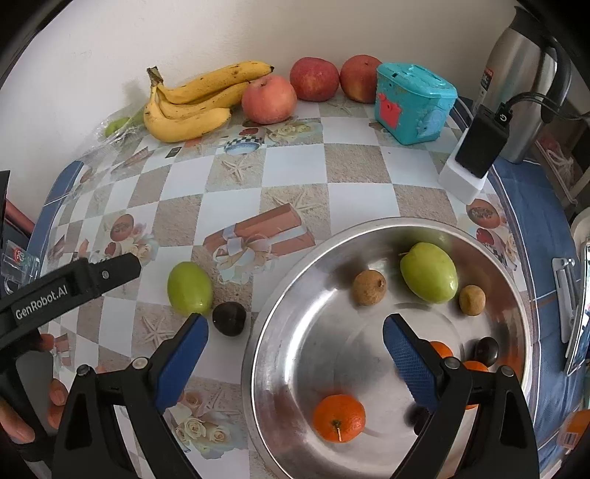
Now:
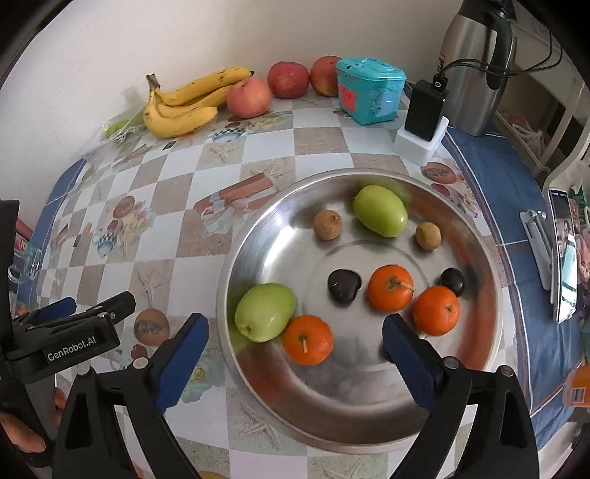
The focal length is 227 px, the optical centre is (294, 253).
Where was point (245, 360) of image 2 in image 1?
[274, 440]
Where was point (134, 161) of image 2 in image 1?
[134, 169]
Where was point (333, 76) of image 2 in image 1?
[370, 81]
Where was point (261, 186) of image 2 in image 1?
[287, 224]
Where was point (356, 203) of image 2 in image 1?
[403, 264]
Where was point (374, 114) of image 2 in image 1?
[419, 134]
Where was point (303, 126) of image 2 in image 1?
[335, 142]
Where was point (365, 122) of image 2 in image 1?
[406, 142]
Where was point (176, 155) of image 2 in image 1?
[181, 167]
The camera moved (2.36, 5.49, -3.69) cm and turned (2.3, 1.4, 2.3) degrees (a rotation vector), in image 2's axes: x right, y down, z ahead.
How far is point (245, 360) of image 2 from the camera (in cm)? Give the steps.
Same point in image 1: (274, 440)
Lens distortion: too large to triangulate
Estimated depth ≈ 14.4 cm
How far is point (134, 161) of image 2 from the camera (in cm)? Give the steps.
Same point in image 1: (134, 169)
Lens distortion: too large to triangulate
Estimated depth ≈ 31.3 cm
